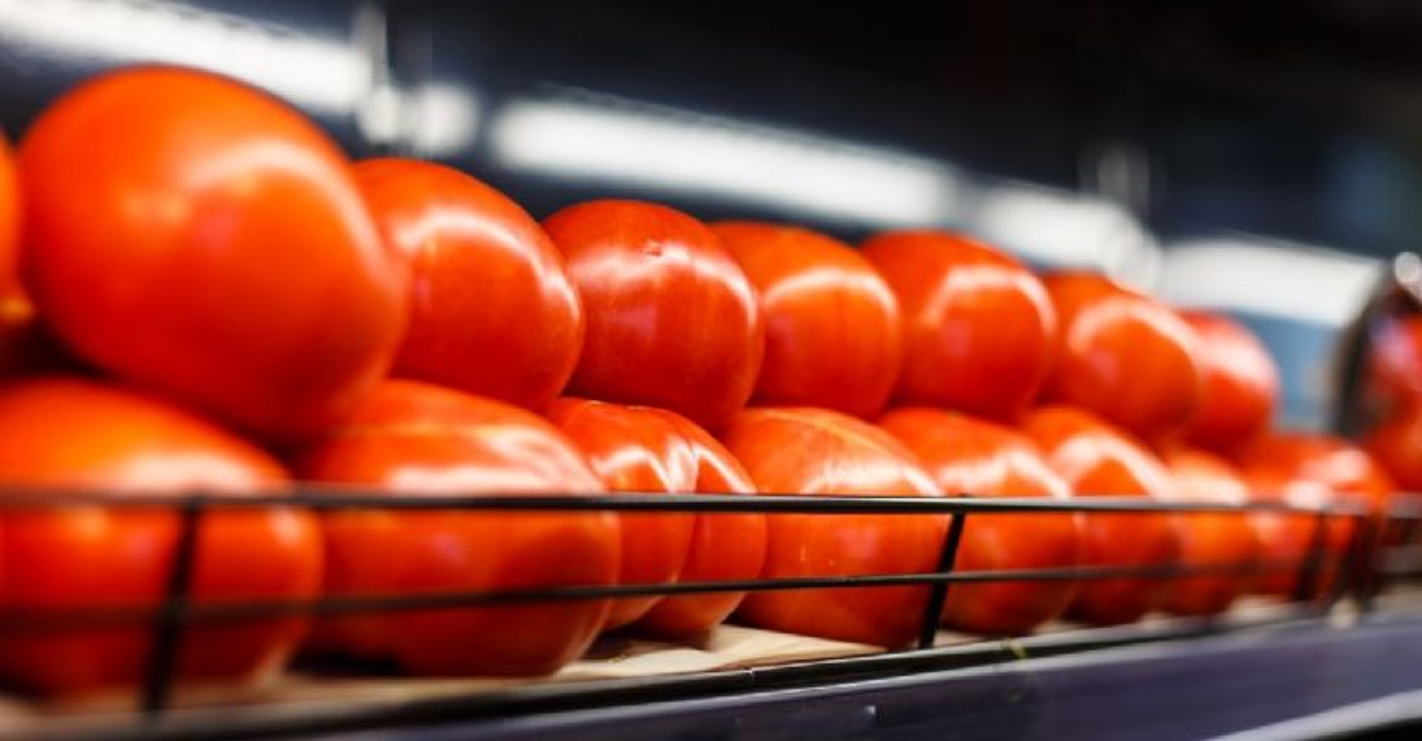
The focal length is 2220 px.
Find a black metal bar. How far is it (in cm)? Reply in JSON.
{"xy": [173, 612], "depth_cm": 43.0}
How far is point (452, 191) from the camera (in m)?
0.565
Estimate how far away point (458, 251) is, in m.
0.552
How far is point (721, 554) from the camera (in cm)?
59.5
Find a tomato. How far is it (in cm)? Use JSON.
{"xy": [210, 249], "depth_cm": 46.0}
